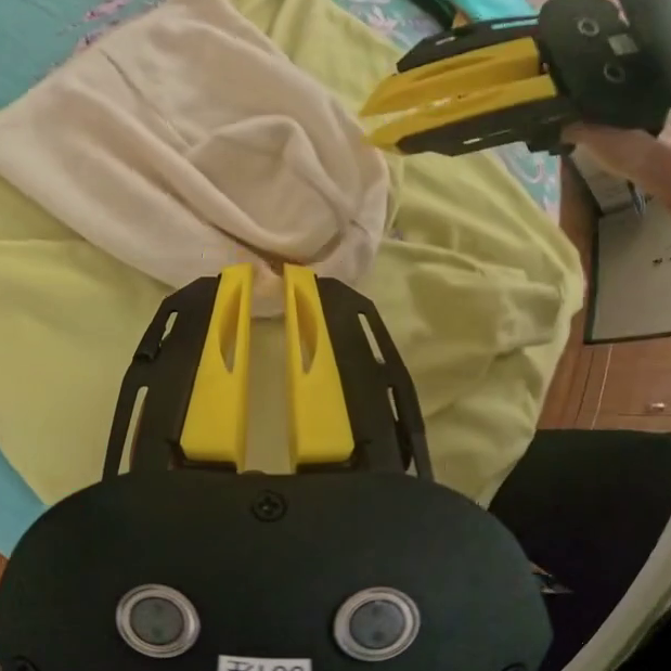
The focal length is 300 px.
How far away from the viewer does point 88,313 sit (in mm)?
134

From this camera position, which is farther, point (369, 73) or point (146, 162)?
point (369, 73)

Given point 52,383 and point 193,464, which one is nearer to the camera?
point 193,464

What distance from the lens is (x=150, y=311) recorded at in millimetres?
151

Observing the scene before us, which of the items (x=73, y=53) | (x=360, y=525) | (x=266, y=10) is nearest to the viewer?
(x=360, y=525)

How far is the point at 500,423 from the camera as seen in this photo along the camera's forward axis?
0.221m

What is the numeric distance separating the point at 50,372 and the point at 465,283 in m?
0.271

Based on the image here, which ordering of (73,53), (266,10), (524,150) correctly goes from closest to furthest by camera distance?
(73,53), (266,10), (524,150)

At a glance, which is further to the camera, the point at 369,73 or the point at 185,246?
the point at 369,73

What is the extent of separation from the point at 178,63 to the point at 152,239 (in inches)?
5.59

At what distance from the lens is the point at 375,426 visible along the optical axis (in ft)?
0.247

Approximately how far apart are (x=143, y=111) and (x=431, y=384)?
27.1 centimetres

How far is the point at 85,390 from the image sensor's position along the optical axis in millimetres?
133

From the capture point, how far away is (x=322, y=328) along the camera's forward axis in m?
0.094

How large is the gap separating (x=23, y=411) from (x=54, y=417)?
0.87 inches

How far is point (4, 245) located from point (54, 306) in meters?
0.056

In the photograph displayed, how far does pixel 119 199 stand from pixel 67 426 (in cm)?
14.0

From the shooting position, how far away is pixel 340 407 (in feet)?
0.255

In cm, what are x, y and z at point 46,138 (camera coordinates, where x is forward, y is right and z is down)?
(11.3, -19.6, -12.7)

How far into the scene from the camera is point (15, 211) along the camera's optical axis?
0.112 metres

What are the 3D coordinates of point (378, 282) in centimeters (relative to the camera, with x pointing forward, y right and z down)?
(21.6, 3.1, -3.7)

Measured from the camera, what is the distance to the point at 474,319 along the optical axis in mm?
204

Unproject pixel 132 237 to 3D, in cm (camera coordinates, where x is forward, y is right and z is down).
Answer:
(14.4, -11.7, -5.3)
